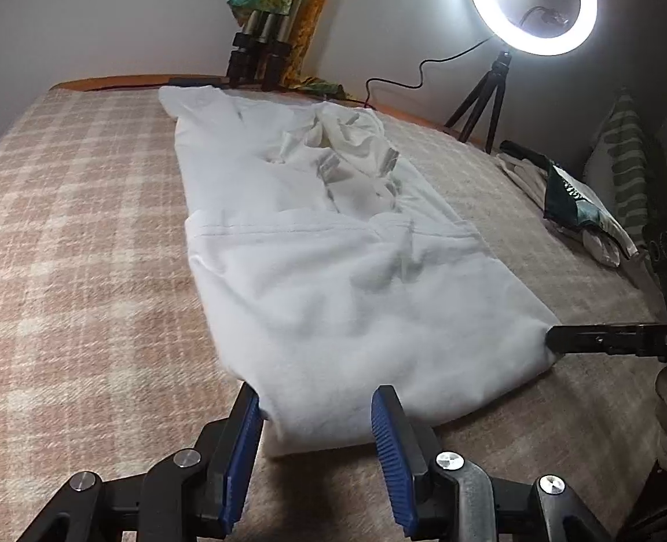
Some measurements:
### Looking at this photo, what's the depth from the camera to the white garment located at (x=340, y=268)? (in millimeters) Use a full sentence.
In this image, the depth of the white garment located at (x=340, y=268) is roughly 188 mm.

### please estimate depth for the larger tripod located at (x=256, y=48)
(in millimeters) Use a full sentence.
The distance from the camera to the larger tripod located at (x=256, y=48) is 410 mm.

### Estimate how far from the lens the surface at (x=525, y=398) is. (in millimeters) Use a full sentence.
From the viewpoint of this photo, the surface at (x=525, y=398) is 193 mm away.

